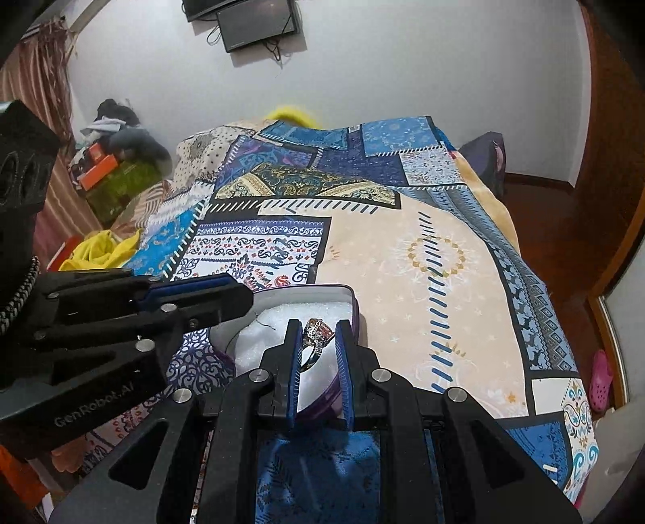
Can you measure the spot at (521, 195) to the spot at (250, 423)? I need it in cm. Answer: approx. 184.5 cm
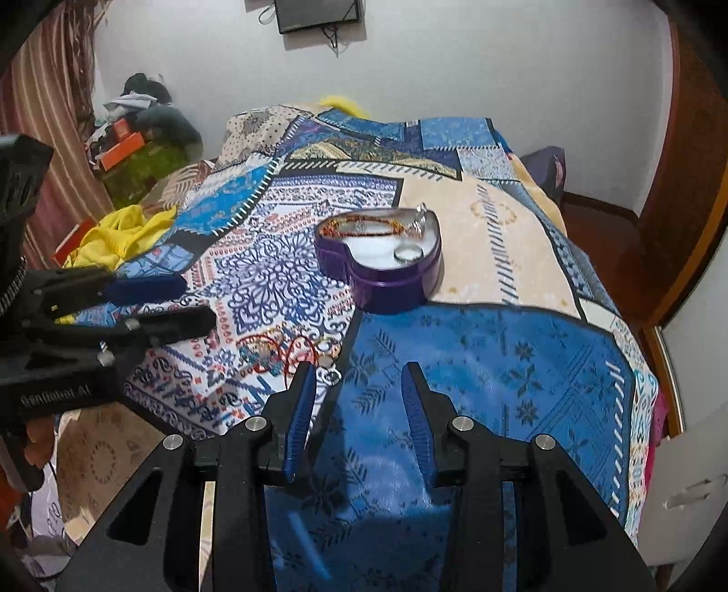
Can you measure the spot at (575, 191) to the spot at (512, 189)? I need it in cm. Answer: approx. 143.6 cm
